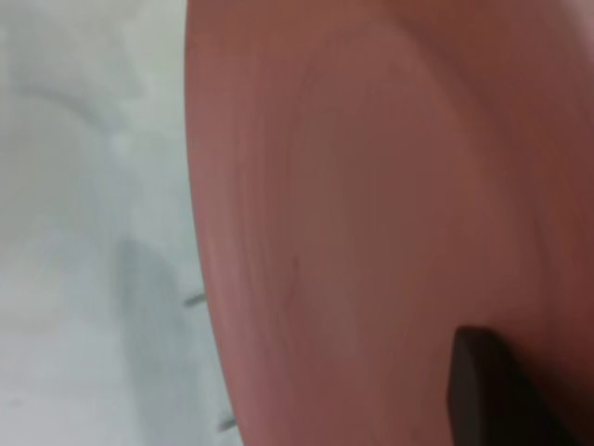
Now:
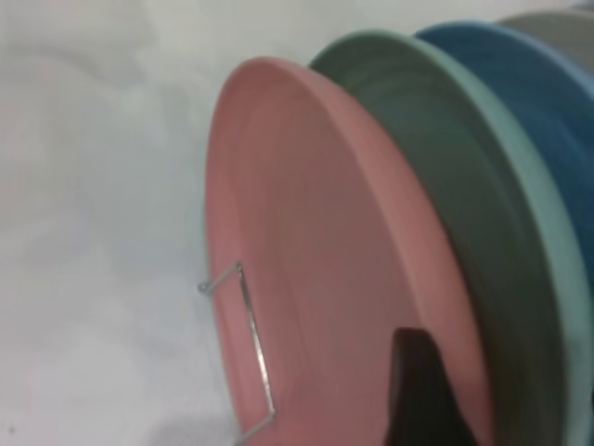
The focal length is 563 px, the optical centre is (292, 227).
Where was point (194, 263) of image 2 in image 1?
[173, 272]
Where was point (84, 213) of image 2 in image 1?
[82, 227]
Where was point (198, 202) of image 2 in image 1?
[176, 222]
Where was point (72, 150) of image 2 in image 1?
[72, 174]
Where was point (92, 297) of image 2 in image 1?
[89, 297]
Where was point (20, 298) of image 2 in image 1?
[29, 296]
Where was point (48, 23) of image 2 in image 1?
[51, 67]
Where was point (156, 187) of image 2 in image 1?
[142, 208]
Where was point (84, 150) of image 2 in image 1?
[82, 176]
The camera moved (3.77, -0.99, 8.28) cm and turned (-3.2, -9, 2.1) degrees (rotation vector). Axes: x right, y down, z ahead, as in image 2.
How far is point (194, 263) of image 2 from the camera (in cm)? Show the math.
Same point in image 1: (173, 272)
Lens distortion: small
With the camera's turn undone = (173, 272) rotated by (3.2, 9, -2.1) degrees = (264, 242)
Disparity in x = 264 - 194 = 70 px
Pixels from centre = 264 - 292 = -28 px
Depth = (focal length × move right - pixels from centre × move ahead) / disparity = (563 × 3.77 - (-28) × 8.28) / 70 = (2122.51 - (-231.84)) / 70 = 2354.35 / 70 = 33.6 cm
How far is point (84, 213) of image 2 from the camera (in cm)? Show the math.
Same point in image 1: (82, 227)
Lens distortion: small
With the camera's turn undone = (82, 227) rotated by (3.2, 9, -2.1) degrees = (177, 202)
Disparity in x = 177 - 84 = 93 px
Pixels from centre = 177 - 292 = -115 px
Depth = (focal length × move right - pixels from centre × move ahead) / disparity = (563 × 3.77 - (-115) × 8.28) / 93 = (2122.51 - (-952.2)) / 93 = 3074.71 / 93 = 33.1 cm
